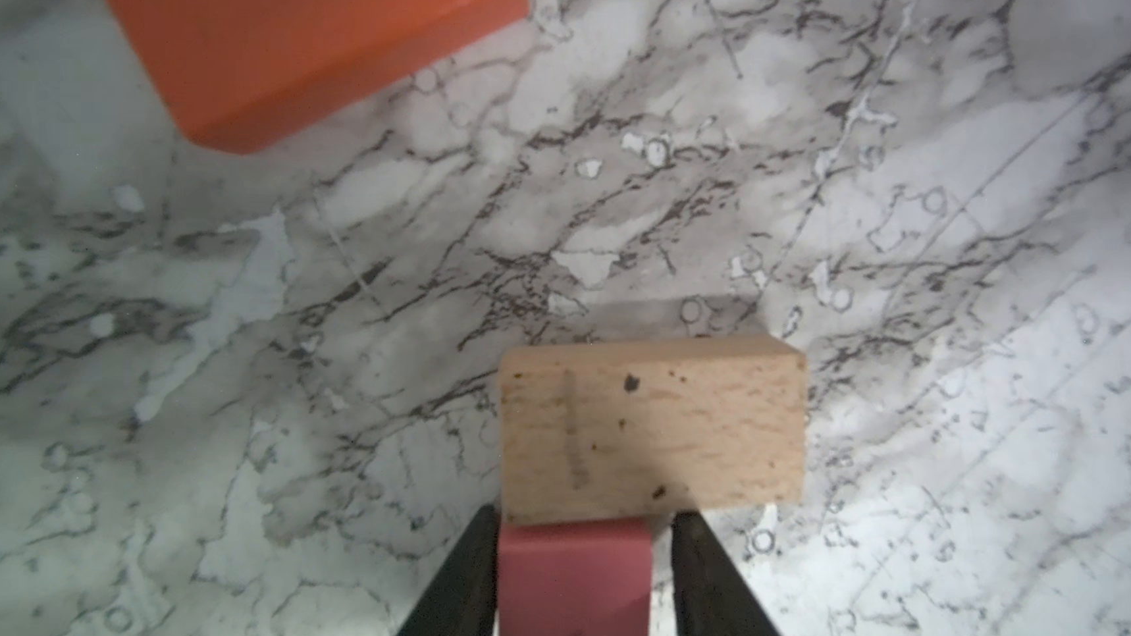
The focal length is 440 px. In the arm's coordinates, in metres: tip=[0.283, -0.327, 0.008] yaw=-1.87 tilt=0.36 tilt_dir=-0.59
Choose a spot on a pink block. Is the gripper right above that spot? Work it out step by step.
Pink block: at (573, 583)
Where the gripper would land: (580, 531)
Gap right in the picture ~ -0.002 m
Gap up in the picture ~ -0.004 m
Picture right, in the arm's axes = (cos(yaw), sin(yaw)) = (cos(-1.87), sin(-1.87)) = (-0.295, -0.956)
Picture up, in the arm's axes = (-sin(yaw), cos(yaw)) = (0.956, -0.295)
Move = gap right * picture right + gap up * picture up = -0.002 * (-0.295, -0.956) + (-0.004) * (0.956, -0.295) = (-0.003, 0.003) m
Target = tip + move = (0.283, -0.327) + (-0.003, 0.003) = (0.280, -0.324) m
Length of the move = sqrt((-0.003)**2 + 0.003**2) = 0.004 m
Lined up (within 0.02 m)? 0.004 < 0.02, so yes
